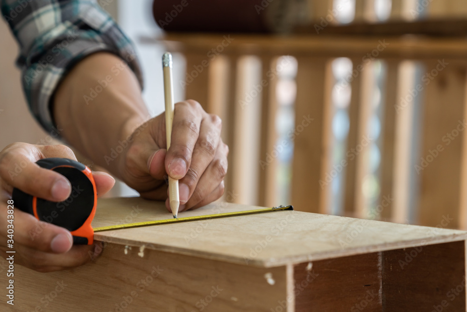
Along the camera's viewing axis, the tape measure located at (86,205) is 70.8 cm out.
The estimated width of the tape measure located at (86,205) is 6.6 cm.
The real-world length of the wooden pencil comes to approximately 18.5 cm.
